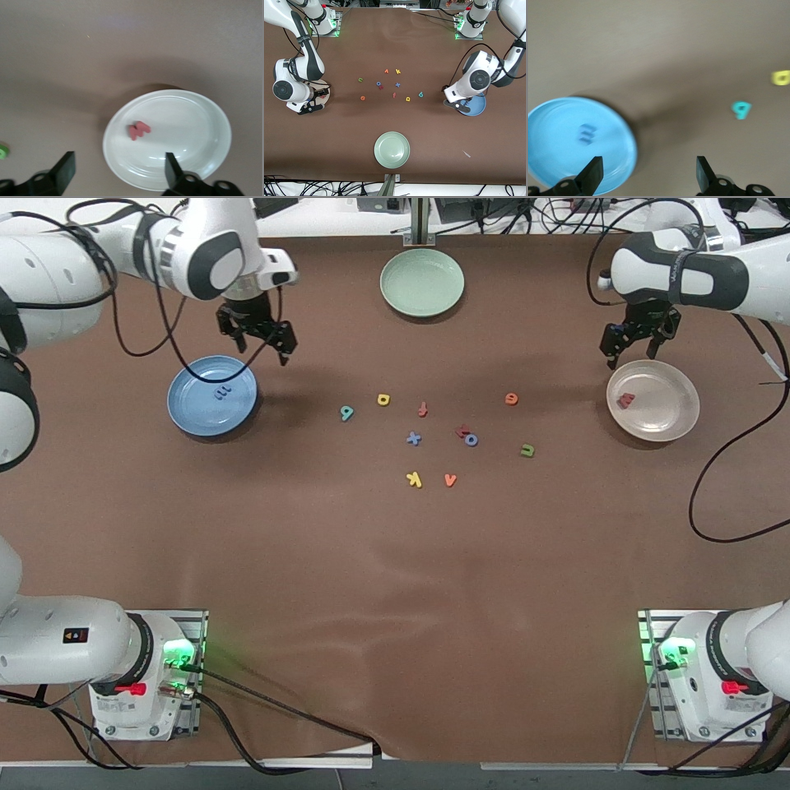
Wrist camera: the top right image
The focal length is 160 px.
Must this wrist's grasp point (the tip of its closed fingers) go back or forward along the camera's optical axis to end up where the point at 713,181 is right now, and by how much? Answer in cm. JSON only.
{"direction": "back", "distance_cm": 5.4}

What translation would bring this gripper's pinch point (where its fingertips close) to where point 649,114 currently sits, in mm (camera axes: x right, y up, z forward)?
(-10, 35, 120)

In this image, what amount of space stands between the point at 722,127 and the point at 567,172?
30.8 cm

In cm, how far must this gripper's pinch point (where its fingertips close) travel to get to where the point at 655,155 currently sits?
15.1

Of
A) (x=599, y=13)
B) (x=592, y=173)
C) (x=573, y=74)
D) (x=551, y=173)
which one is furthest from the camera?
(x=551, y=173)

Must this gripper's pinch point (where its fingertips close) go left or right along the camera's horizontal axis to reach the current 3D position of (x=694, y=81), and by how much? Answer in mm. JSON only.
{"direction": "right", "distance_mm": 69}

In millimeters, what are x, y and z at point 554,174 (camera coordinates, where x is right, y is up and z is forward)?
(-200, -141, 297)

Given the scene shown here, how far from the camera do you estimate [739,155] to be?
1.032 feet

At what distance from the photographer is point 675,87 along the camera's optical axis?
27.3cm

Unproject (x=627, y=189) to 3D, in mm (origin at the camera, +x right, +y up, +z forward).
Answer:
(-68, -188, 328)

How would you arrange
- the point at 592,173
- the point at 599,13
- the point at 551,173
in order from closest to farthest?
the point at 592,173
the point at 599,13
the point at 551,173

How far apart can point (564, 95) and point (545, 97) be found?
0.03m

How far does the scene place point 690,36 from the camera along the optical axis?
0.824 ft

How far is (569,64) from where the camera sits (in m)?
0.26

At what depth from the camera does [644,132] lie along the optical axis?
293mm

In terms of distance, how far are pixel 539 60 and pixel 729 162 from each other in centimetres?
39.0

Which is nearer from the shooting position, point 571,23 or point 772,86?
point 571,23

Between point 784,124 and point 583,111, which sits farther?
point 784,124

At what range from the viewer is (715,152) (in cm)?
31.1

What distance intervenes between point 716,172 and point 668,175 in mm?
98

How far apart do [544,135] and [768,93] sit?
1.334ft

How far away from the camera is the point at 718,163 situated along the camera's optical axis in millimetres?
318

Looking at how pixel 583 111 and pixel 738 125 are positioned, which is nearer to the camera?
pixel 583 111

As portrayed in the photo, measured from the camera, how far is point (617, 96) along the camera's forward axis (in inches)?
10.75

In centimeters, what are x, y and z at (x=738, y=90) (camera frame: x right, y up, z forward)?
(13.8, 1.7, 27.8)

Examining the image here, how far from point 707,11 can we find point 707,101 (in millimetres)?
145

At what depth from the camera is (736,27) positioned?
25.0 centimetres
